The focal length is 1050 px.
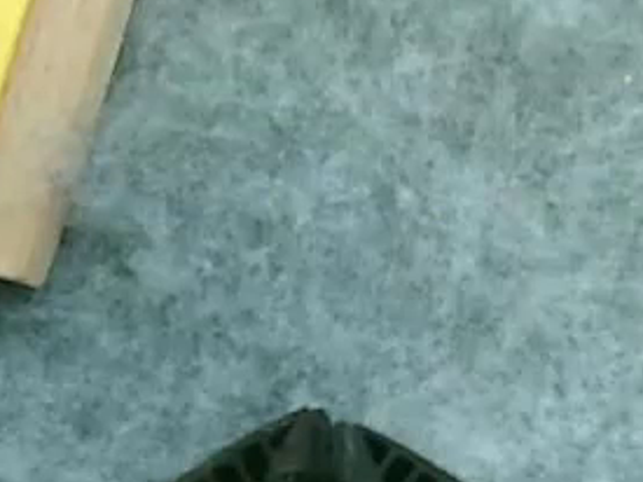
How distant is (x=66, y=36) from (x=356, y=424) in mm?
60

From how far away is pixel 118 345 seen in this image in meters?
0.14

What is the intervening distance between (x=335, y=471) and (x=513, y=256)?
0.04 m

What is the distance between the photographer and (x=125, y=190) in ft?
0.46

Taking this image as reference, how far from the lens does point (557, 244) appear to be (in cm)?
13.7

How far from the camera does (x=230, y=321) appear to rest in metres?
0.14

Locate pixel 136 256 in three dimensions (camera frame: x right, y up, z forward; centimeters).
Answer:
(-2.4, -0.2, 13.8)

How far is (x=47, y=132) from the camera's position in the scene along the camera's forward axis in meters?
0.13

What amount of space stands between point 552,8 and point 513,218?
0.097ft

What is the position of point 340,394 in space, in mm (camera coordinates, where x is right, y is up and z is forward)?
(2, -20, 135)

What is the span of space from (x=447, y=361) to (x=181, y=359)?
0.03m

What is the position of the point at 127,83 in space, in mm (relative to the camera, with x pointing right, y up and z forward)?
(-25, 21, 142)

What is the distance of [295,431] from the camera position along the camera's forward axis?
0.12 m

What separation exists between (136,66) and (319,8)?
0.084 ft

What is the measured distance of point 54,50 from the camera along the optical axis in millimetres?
135

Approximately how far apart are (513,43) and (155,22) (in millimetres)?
48

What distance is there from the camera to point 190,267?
0.453 ft

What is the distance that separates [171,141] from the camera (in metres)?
0.14
